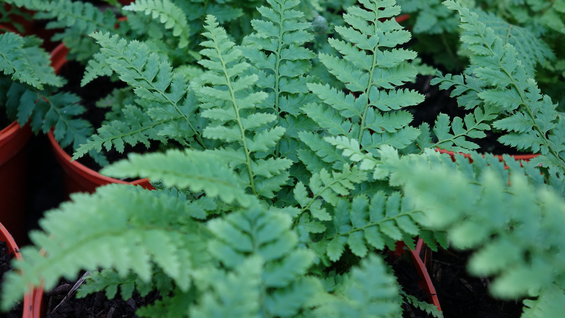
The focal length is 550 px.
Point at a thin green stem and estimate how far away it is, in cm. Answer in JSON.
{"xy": [237, 117], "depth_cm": 42.0}
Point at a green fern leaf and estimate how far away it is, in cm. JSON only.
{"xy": [186, 173], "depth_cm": 36.1}
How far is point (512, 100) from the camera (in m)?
0.464
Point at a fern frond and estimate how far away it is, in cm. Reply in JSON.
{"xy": [238, 110], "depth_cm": 42.6}
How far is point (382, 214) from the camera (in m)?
0.405
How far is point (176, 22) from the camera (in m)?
0.563
